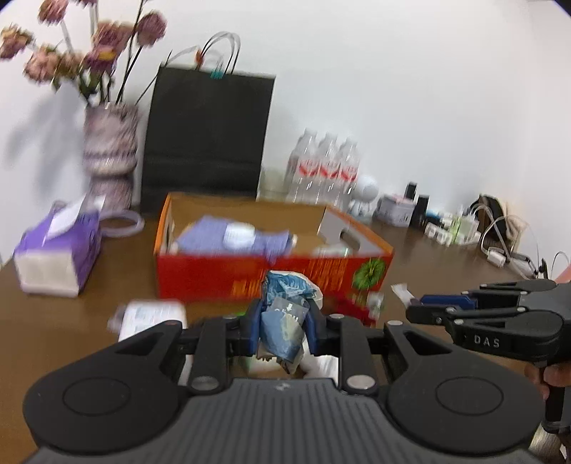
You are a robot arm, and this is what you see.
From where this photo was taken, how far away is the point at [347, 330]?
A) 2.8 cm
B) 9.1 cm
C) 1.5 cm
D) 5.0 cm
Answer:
B)
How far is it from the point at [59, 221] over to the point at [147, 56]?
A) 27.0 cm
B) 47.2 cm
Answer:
B)
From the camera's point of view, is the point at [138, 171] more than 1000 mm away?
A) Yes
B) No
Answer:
B)
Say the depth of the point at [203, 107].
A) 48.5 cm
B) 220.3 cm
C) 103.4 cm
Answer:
A)
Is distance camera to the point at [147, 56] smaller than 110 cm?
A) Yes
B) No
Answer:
A)
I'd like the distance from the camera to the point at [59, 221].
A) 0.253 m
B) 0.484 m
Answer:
A)
